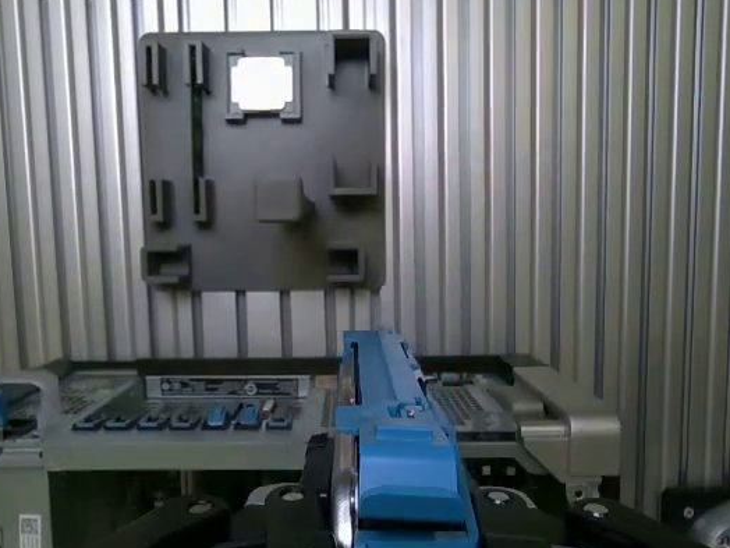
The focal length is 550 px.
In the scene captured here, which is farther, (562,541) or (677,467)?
(677,467)

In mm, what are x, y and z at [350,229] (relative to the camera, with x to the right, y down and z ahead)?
(-13, -38, 471)

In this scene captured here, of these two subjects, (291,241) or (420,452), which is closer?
(420,452)

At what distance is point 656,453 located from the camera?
1.670 feet

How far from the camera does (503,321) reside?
488 mm

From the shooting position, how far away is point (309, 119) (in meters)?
0.464

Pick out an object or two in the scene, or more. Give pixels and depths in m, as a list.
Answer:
- disk [396,469]: 0.106 m

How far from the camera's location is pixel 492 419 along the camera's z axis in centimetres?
35.3

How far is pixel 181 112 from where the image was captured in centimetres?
45.7

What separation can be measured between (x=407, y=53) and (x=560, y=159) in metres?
0.159

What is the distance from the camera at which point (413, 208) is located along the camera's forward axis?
1.572ft

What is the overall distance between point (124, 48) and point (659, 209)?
18.85 inches

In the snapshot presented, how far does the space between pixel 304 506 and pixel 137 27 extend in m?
0.474

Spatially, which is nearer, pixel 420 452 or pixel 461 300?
pixel 420 452

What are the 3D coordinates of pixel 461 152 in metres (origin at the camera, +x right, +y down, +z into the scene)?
(0.082, -0.103, 0.480)

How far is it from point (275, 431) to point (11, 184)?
0.331 m

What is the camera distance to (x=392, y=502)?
10.2 centimetres

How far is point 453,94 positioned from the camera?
0.478 meters
